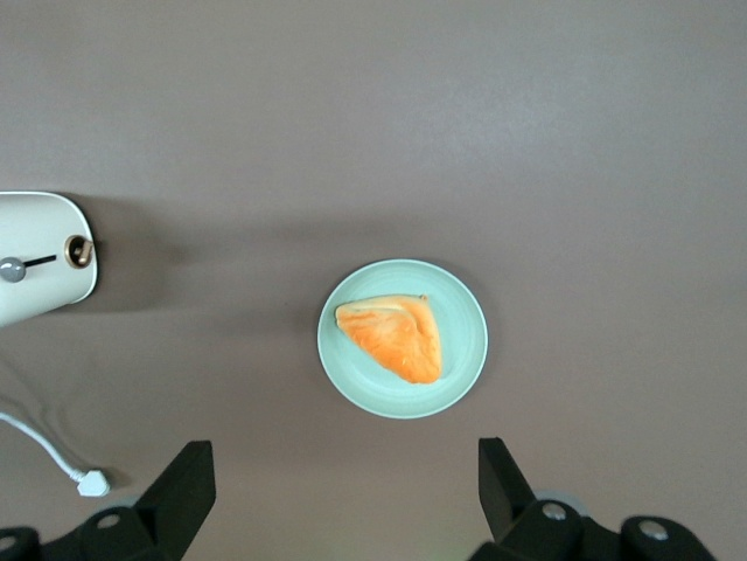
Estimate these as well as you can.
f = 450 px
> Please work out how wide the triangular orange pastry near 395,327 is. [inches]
4.0 in
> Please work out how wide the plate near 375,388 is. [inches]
7.9 in
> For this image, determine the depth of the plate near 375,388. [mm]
558 mm
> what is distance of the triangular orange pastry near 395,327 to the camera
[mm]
503 mm
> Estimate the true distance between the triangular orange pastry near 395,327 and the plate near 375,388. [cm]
10.1 cm
